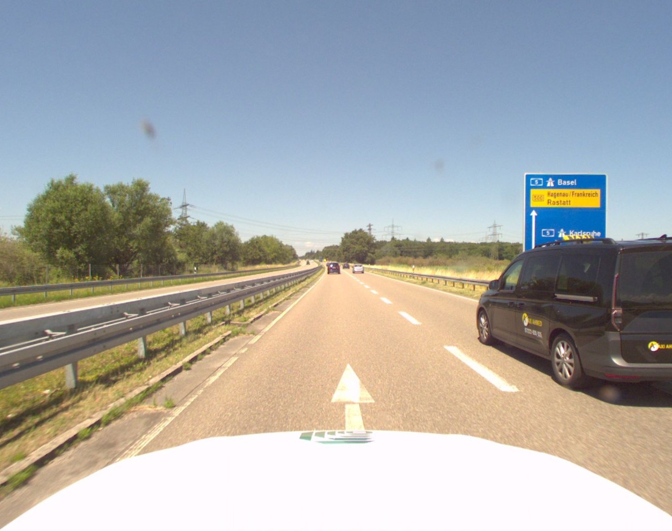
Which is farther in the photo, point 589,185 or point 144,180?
point 144,180

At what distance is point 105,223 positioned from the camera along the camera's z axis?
40639 millimetres

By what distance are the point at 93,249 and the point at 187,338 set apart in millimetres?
38168

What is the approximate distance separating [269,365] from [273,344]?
5.47 feet

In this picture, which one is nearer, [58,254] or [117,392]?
[117,392]

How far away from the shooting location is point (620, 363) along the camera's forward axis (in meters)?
4.47

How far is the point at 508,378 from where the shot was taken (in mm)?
5848

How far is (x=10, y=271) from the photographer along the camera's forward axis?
1284 inches

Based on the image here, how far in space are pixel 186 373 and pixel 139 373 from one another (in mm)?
670

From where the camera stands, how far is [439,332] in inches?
378

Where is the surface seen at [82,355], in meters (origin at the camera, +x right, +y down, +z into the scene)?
(-2.89, 1.01, 5.08)

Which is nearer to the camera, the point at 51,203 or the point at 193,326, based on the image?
the point at 193,326

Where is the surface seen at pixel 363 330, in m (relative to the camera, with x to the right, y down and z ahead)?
(0.60, 1.44, 9.99)

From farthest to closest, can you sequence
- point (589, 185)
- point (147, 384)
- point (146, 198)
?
point (146, 198) > point (589, 185) > point (147, 384)

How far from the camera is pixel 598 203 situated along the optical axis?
59.8 ft

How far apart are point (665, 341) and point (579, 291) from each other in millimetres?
1331

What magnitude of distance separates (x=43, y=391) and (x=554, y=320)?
20.4ft

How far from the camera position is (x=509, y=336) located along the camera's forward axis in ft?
23.9

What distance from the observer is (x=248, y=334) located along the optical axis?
9688mm

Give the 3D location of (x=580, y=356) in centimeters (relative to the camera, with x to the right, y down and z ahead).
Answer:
(282, 103, 522)

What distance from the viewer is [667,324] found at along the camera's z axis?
386 cm

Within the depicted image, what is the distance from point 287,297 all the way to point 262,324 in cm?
833

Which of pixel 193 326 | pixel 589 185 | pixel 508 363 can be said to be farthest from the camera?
pixel 589 185
